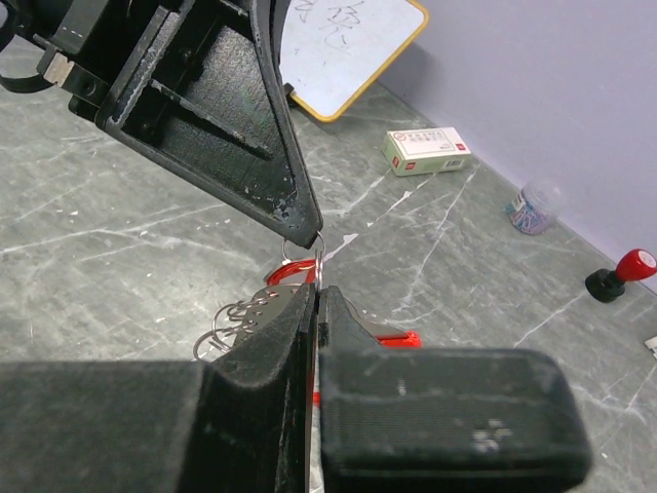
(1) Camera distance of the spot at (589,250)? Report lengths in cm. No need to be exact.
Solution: 57 cm or so.
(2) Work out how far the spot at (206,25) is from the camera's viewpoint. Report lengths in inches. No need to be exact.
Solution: It's roughly 6 in from the lens.
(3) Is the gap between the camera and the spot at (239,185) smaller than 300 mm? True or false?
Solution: true
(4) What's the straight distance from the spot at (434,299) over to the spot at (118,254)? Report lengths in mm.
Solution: Just about 325 mm.
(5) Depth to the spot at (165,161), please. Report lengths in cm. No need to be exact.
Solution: Estimated at 15 cm.
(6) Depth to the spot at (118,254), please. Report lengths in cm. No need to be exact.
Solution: Estimated at 38 cm.
